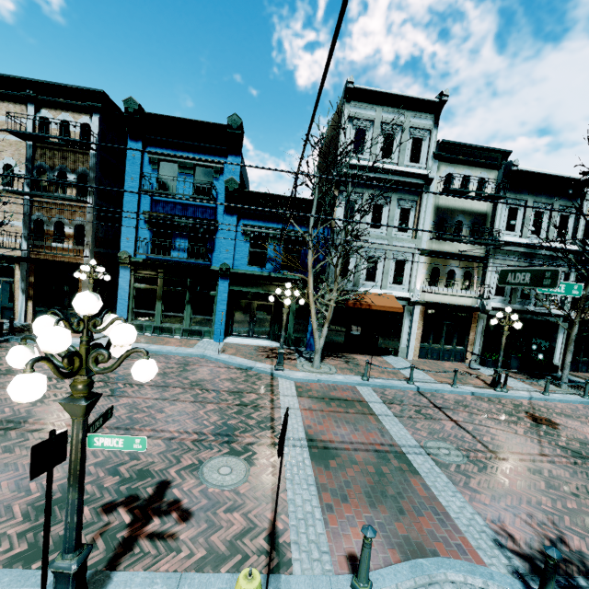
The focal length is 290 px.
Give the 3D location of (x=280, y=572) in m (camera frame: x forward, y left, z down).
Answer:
(4.21, 0.20, 3.98)

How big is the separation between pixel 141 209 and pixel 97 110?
5.09 meters

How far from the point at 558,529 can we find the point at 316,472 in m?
4.66

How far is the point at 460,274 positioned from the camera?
1708cm

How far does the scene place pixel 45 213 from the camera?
14953mm

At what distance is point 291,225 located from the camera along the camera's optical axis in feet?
52.1

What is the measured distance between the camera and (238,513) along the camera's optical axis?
16.9 feet

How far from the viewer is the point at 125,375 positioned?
34.3 ft

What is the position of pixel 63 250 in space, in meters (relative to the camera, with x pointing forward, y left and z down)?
(15.16, 11.92, -2.25)

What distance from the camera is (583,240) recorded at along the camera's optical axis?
16.6 m

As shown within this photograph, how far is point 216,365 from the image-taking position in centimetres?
1248

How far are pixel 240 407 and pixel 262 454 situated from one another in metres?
2.37

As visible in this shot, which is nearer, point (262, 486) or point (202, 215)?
point (262, 486)

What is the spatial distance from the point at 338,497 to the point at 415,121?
17.7 meters

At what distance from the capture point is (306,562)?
4395mm

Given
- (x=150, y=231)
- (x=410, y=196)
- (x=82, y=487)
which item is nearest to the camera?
(x=82, y=487)

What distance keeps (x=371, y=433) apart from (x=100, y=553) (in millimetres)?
6480

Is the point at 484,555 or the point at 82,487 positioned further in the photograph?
the point at 484,555

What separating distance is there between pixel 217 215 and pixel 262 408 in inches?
411

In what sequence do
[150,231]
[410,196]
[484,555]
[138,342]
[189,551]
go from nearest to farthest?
[189,551] < [484,555] < [138,342] < [150,231] < [410,196]

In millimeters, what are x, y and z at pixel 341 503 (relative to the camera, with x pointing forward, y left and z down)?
(5617, -904, 3993)

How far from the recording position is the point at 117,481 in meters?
5.54

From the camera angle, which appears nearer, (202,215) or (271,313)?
(202,215)
